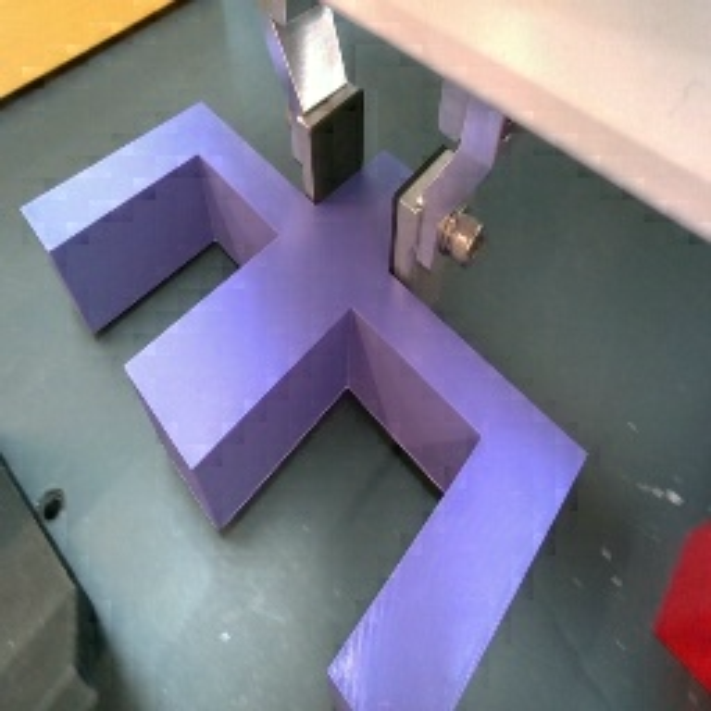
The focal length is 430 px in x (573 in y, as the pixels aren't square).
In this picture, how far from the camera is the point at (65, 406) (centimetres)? 14.1
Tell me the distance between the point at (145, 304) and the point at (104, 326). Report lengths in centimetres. 1.5
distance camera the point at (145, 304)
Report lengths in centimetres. 16.0
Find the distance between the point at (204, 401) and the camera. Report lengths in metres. 0.107
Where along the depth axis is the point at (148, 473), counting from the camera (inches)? 5.2
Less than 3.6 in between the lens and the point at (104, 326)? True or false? False
